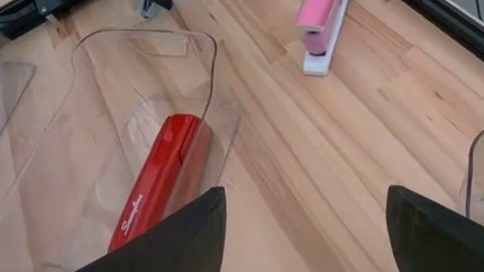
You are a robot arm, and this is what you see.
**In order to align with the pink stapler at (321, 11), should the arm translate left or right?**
Right.

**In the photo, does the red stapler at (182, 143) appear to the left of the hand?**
Yes.

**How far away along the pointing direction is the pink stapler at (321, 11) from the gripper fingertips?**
11.7 in.

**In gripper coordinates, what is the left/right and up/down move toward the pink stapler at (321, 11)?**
1.4 in to the right / 1.8 in up.

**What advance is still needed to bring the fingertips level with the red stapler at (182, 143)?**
9.5 in.

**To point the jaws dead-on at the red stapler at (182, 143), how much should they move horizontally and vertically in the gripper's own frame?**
4.0 in to the left / 3.0 in down.

